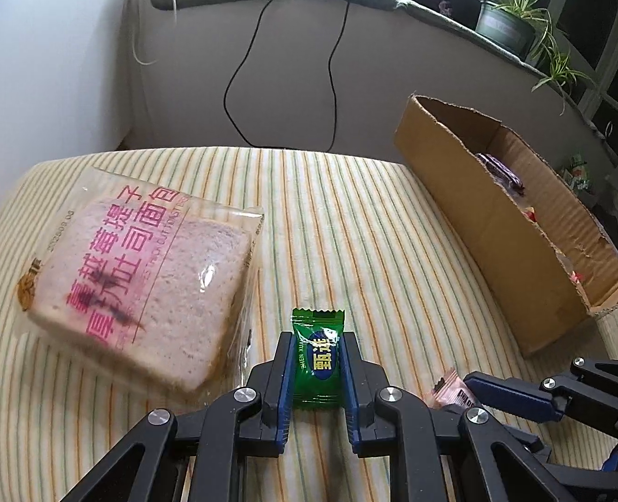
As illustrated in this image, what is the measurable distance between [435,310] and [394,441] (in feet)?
0.359

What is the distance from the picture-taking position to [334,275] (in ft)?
0.522

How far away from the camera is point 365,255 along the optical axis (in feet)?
0.569

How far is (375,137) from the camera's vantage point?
56.6 centimetres

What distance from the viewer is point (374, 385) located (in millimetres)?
85

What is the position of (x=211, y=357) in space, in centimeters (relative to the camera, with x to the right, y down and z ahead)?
(-3.5, 3.8, 9.3)

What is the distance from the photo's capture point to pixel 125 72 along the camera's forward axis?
1.185 feet

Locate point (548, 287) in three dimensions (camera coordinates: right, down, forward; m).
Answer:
(0.145, 0.020, 0.126)

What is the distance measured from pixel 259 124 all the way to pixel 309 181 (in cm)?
36.6

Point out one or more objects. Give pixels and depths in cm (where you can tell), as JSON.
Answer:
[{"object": "bagged bread slice", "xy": [139, 278], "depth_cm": 9.8}, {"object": "black cable", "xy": [231, 82]}, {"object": "pink candy", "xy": [447, 387], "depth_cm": 11.7}, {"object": "box", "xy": [499, 232], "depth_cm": 16.3}, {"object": "green candy", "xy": [319, 362], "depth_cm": 11.3}, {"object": "striped cloth", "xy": [346, 219], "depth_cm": 19.1}]

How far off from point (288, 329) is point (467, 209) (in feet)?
0.526

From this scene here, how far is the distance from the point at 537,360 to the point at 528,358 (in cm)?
1.2

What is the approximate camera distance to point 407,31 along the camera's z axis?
1.247ft

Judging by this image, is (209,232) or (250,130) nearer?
(209,232)

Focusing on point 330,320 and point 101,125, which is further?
point 101,125

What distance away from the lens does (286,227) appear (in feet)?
0.576

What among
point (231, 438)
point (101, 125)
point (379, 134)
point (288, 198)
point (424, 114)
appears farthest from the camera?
point (379, 134)

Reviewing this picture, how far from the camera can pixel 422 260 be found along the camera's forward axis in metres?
0.182
